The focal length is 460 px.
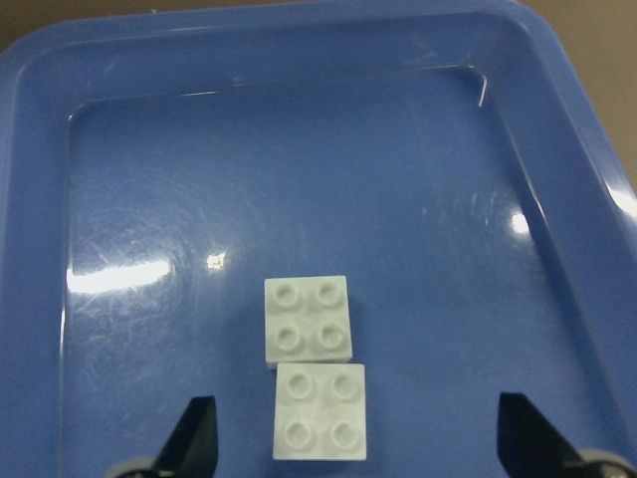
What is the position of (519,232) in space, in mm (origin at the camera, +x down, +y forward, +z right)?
(-3, 219, 94)

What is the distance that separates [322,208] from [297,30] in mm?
89

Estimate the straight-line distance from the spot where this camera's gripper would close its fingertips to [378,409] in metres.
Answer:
0.03

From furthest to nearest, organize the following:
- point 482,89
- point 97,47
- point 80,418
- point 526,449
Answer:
point 482,89, point 97,47, point 80,418, point 526,449

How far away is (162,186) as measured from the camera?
217 mm

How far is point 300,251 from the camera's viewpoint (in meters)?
0.21

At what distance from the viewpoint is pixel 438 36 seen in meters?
0.24

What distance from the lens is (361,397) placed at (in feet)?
0.55

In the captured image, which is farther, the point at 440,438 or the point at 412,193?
the point at 412,193

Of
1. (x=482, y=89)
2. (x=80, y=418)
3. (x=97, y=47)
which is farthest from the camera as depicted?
(x=482, y=89)

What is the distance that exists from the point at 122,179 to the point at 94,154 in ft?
0.07

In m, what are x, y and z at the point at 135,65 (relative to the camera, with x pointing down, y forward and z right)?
(-0.084, 0.224, -0.089)

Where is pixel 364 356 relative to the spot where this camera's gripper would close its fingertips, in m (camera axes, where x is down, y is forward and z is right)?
(-0.009, 0.033, 0.007)

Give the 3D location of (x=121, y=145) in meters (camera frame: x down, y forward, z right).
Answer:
(-0.045, 0.224, -0.096)

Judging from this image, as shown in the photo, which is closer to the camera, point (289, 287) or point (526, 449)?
point (526, 449)

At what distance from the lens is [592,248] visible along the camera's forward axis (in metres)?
0.20

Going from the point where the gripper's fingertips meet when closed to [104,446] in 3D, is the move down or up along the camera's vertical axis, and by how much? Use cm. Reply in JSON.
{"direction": "down", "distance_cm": 2.0}

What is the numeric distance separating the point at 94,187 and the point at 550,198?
0.21 metres

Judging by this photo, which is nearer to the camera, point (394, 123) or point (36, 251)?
point (36, 251)

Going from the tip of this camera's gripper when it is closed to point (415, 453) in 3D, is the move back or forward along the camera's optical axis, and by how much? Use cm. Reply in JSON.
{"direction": "forward", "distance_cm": 1.9}

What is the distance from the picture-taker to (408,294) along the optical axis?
204mm

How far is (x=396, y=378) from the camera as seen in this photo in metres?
0.19

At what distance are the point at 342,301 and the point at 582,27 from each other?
0.780 feet

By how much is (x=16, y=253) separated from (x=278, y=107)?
135 millimetres

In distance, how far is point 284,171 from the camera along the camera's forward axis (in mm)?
224

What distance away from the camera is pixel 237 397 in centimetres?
18.3
